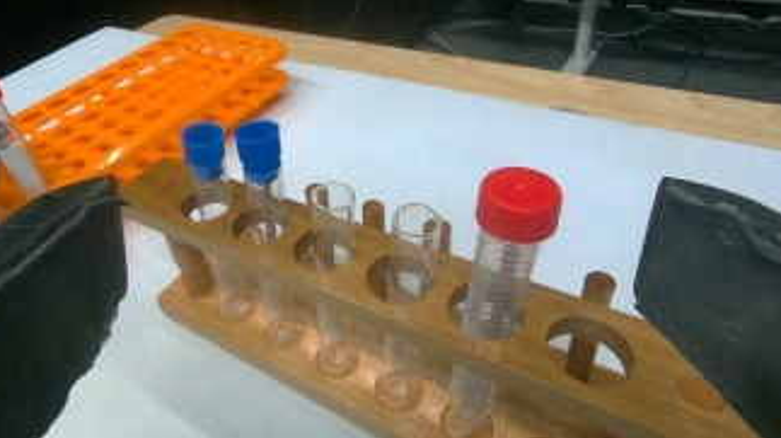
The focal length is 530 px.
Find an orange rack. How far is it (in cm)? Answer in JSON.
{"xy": [204, 76], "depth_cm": 40.7}
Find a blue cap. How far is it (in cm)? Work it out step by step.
Location: (204, 136)
Edges: (203, 124), (203, 180)
Apparent size = 180 - 124 = 56 px
Physical size: about 2.1 cm
Distance = focal length * physical size / apparent size = 530 * 2.1 / 56 = 19.9 cm
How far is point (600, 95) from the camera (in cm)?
43.9
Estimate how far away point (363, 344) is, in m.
0.238
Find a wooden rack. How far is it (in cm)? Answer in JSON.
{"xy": [649, 412], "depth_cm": 13.1}
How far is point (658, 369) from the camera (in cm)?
14.0
